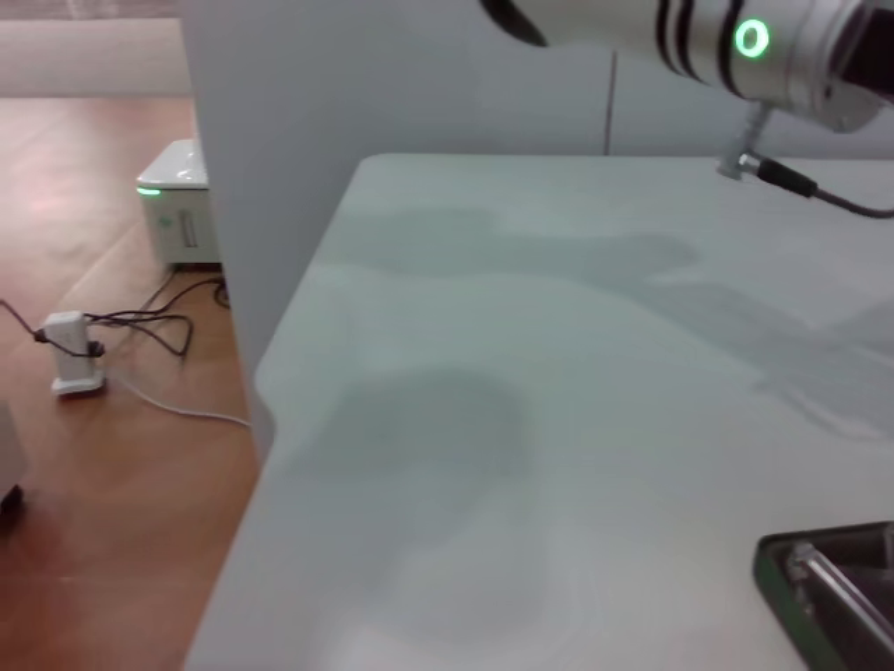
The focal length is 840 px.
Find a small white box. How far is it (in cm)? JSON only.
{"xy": [172, 188], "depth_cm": 210.6}
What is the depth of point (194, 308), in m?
2.072
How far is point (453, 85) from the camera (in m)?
0.769
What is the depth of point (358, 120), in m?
0.795
